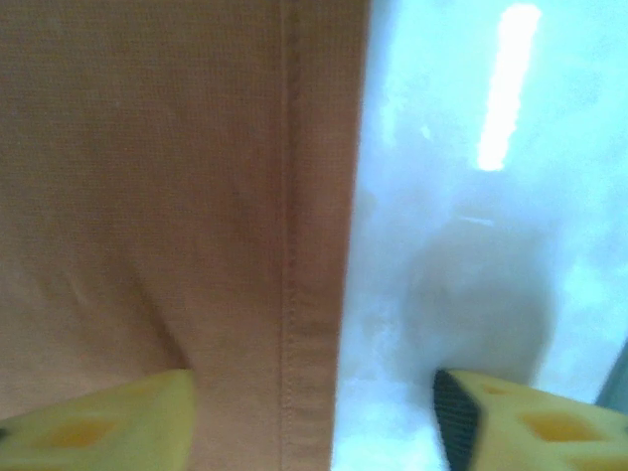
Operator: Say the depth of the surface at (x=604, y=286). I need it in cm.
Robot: approximately 7.7 centimetres
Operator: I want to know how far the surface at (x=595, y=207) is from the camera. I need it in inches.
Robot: approximately 2.7 inches
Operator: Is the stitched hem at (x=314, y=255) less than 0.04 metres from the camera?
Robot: no
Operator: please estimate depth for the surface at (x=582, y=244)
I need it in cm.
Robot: approximately 7.3 centimetres
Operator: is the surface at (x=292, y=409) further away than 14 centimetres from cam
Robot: no
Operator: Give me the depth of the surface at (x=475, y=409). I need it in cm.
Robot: approximately 7.1 centimetres
